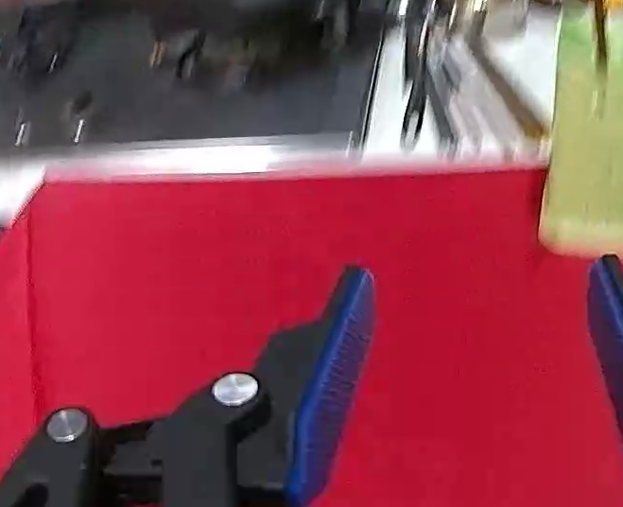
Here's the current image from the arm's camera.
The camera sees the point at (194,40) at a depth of 64 cm.
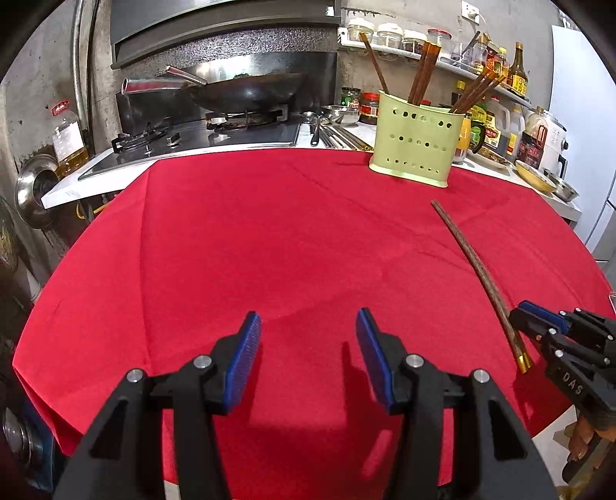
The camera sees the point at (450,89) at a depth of 61 cm.
